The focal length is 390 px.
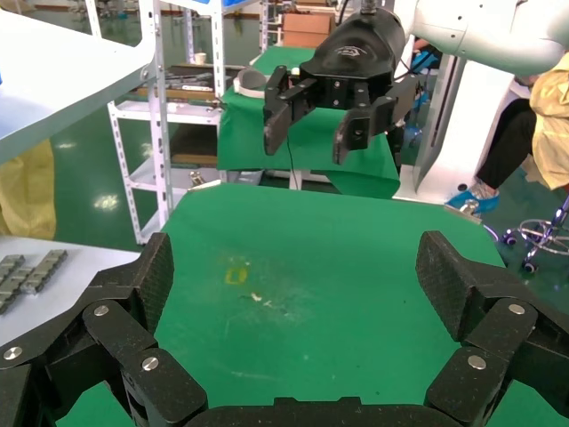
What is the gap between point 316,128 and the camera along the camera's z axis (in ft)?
4.338

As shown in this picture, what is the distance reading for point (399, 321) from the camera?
1.765ft

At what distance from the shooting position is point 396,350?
49.8 centimetres

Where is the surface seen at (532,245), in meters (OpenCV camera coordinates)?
(1.330, 0.171, 2.128)

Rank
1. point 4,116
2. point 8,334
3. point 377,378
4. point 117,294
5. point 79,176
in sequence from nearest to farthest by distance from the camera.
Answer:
point 117,294
point 4,116
point 377,378
point 8,334
point 79,176

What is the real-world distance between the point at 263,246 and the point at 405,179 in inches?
63.95

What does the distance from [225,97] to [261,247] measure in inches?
32.77

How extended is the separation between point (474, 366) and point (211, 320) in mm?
459

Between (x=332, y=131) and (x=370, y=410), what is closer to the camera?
(x=370, y=410)

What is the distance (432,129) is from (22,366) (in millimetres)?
2020

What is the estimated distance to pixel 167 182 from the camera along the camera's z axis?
70.0 cm

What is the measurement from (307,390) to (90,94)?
1.358 feet

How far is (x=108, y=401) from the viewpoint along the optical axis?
39.8 cm

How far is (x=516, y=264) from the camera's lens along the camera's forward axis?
1.996 meters

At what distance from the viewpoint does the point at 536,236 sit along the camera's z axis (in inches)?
84.64

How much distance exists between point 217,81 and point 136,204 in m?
0.961

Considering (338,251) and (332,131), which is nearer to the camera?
(338,251)

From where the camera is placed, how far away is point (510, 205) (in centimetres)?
249.4

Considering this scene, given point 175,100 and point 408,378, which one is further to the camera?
point 175,100

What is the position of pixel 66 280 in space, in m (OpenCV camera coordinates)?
(-0.406, 0.125, 0.695)

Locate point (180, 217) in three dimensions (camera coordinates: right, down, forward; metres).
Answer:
(-0.191, 0.007, 0.697)

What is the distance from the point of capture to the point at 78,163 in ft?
7.987

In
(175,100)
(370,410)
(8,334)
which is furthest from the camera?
(175,100)
